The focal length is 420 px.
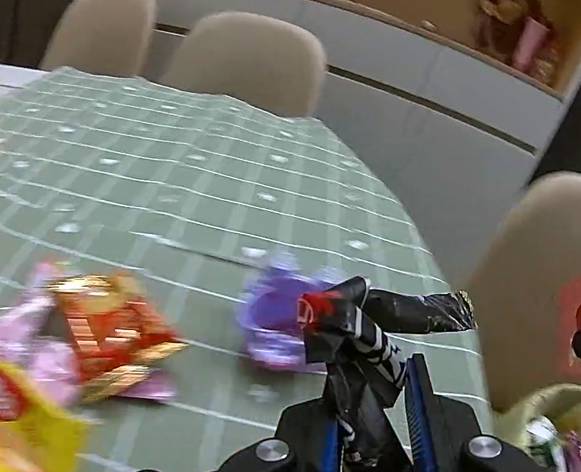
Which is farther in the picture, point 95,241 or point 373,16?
point 373,16

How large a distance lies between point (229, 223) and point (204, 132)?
0.20 metres

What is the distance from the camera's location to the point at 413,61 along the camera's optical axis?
109.5cm

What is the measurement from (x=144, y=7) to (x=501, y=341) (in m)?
1.21

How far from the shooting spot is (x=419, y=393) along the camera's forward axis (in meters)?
0.09

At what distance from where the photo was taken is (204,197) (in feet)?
1.37

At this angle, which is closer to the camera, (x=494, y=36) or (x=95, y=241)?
(x=95, y=241)

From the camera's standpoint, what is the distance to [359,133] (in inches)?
48.74

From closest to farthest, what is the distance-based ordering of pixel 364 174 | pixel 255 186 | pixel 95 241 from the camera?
pixel 95 241
pixel 255 186
pixel 364 174

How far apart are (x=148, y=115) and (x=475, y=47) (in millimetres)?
1177

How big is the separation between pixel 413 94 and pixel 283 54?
0.44 m

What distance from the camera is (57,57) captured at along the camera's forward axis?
106.0 centimetres

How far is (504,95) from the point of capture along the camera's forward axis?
1.06 m

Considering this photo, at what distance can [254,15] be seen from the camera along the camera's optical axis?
92.8 cm

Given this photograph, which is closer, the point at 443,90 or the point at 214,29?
the point at 214,29

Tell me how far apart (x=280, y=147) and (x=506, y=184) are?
0.94 m

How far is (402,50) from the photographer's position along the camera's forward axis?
108.7 centimetres

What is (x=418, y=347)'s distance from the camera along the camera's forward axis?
0.31 metres

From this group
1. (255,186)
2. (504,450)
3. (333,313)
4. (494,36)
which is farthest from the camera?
(494,36)

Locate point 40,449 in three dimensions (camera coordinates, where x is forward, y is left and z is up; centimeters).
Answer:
(15.7, 12.9, -9.7)

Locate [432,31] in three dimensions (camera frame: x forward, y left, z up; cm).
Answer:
(111.0, -40.3, 63.9)

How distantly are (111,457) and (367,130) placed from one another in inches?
46.19

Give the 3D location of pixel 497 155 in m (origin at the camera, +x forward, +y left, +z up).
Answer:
(1.154, -0.627, 0.263)
